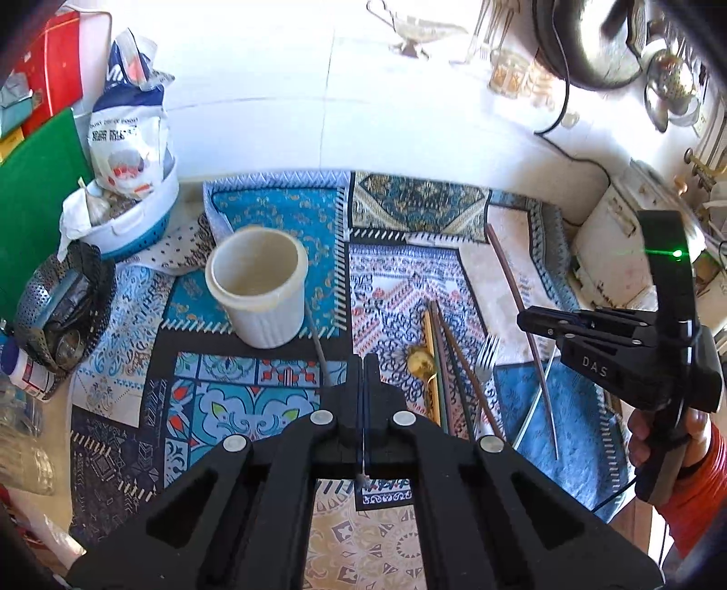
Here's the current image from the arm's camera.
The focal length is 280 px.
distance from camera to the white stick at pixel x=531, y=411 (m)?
About 0.26 m from the camera.

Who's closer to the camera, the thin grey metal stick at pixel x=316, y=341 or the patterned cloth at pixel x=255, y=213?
The closer one is the thin grey metal stick.

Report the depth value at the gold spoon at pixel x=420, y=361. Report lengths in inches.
Estimated at 11 in.

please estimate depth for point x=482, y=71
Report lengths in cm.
I'd say 26 cm.

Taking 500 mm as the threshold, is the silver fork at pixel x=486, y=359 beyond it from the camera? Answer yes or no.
no

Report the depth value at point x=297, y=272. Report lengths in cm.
Depth: 22 cm.

